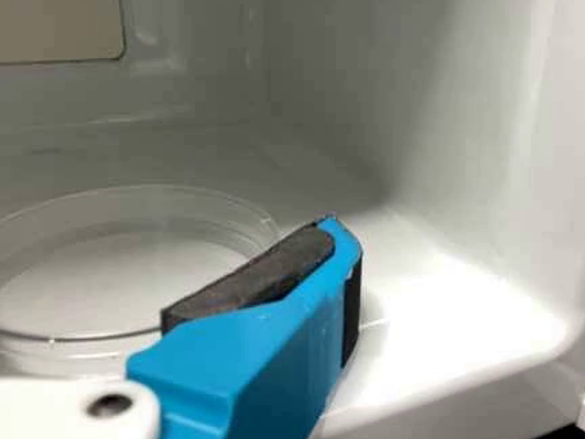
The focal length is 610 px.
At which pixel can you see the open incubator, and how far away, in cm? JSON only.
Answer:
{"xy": [450, 134], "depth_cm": 21.3}

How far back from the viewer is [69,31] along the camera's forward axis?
32.9cm

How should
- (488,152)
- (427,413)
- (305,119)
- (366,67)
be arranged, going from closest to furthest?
(427,413) < (488,152) < (366,67) < (305,119)

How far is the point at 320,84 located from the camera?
306 mm

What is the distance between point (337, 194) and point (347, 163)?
0.096ft

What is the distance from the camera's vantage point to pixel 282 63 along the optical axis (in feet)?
1.141

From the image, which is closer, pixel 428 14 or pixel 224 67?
pixel 428 14

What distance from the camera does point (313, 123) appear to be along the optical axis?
0.320m

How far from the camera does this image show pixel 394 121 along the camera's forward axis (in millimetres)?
247

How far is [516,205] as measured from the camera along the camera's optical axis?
189mm

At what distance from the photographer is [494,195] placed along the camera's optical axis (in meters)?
0.197

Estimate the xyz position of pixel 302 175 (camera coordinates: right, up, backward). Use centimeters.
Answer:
(0.5, 2.0, -28.0)

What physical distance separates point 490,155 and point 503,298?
1.80 inches

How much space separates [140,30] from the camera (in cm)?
34.0

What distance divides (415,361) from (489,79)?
0.294 feet

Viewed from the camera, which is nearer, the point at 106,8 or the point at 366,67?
the point at 366,67

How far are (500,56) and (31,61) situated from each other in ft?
0.832

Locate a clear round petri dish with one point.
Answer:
(99, 277)

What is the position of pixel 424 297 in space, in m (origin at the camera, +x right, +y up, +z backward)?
(0.042, -0.025, -0.194)
